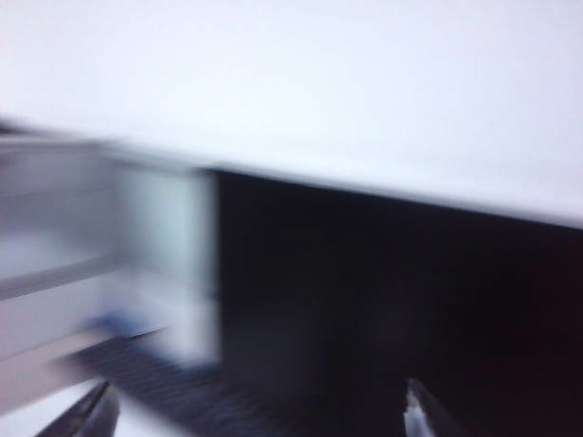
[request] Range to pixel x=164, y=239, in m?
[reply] 0.970 metres
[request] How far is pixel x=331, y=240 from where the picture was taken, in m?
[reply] 0.458 metres
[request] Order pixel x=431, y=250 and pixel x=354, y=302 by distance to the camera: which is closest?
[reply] pixel x=431, y=250
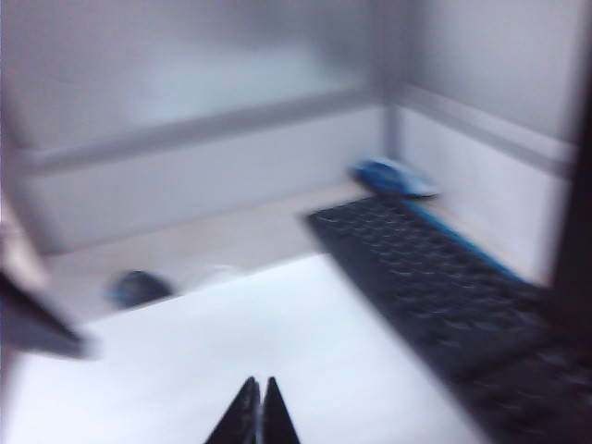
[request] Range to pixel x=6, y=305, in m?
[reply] 0.176 metres
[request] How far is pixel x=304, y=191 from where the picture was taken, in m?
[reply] 0.744 metres
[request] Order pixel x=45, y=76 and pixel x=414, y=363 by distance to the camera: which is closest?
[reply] pixel x=414, y=363
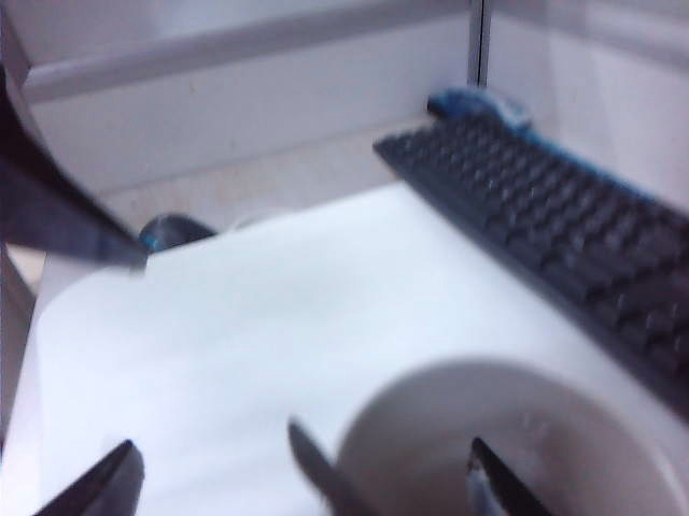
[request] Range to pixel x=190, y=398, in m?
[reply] 0.298 metres
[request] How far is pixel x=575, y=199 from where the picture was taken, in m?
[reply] 0.386 metres
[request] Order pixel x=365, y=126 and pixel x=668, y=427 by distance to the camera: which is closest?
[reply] pixel x=668, y=427
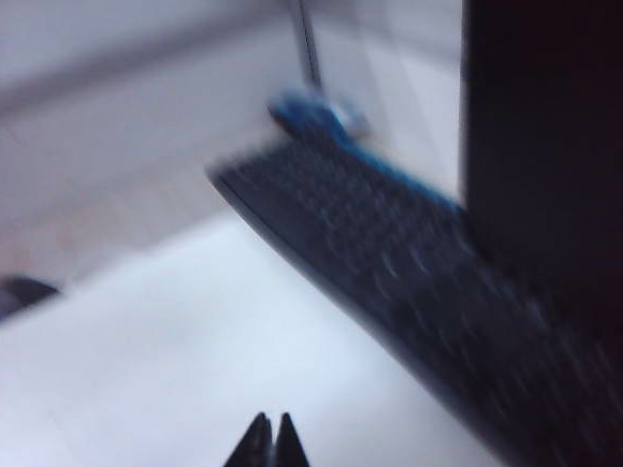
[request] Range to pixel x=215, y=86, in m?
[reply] 0.672 metres
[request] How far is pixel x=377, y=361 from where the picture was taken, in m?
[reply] 0.329 metres
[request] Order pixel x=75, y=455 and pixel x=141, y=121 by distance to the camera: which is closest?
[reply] pixel x=75, y=455
